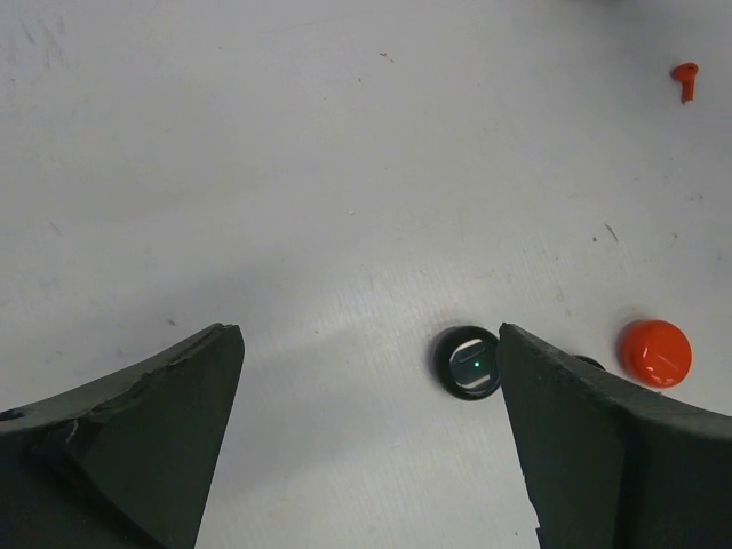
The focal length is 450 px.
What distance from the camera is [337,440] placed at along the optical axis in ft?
0.941

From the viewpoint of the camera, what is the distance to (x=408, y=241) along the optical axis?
0.310 m

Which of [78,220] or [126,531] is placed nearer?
[126,531]

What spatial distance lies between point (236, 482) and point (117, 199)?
0.625 ft

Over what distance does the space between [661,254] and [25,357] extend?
17.45 inches

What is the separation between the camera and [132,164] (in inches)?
11.16

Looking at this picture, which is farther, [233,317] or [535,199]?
[535,199]

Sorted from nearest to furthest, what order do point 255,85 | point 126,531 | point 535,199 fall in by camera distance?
point 126,531
point 255,85
point 535,199

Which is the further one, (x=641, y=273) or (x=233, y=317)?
(x=641, y=273)

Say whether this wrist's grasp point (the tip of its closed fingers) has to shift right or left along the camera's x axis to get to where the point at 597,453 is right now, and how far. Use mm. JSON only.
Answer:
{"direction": "right", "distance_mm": 42}

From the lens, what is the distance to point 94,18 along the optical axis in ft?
0.949

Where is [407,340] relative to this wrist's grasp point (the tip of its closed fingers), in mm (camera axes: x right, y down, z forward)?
(28, 23, 153)

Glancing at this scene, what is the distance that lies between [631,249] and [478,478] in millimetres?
207

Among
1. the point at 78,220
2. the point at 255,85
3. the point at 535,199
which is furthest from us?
the point at 535,199

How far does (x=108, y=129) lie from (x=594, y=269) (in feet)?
1.149

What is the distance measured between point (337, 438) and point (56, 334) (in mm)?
182

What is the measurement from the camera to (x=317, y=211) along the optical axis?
301 millimetres

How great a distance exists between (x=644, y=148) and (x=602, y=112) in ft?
0.147

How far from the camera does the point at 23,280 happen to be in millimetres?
265

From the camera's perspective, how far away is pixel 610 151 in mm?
348

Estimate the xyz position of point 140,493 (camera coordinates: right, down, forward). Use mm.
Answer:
(-44, 42, 86)

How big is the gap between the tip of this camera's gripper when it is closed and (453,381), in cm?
15.5

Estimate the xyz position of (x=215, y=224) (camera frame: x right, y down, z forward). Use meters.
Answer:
(-0.097, -0.035, 0.288)

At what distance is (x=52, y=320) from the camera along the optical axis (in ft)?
0.870

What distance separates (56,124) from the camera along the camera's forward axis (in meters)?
0.278

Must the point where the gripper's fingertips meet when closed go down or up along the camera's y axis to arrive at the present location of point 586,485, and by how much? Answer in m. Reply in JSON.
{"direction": "down", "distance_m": 0.022}

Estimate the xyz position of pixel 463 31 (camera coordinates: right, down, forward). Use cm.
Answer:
(7.4, -18.7, 33.7)
